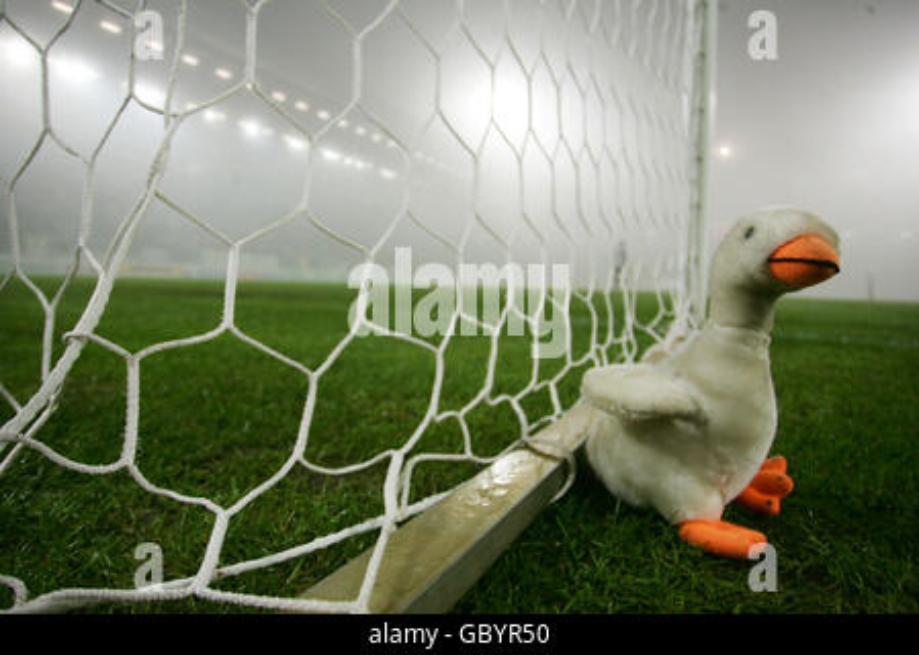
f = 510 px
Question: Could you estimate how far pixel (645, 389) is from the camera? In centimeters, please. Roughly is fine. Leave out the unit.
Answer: 46

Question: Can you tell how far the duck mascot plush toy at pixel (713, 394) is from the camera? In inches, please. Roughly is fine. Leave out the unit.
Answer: 19

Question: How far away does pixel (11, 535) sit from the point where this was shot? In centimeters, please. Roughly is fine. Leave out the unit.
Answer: 48

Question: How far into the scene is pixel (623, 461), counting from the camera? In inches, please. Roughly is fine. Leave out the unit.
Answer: 21

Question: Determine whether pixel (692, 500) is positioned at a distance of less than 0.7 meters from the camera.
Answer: Yep

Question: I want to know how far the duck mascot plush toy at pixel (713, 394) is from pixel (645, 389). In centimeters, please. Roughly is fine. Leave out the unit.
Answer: 7

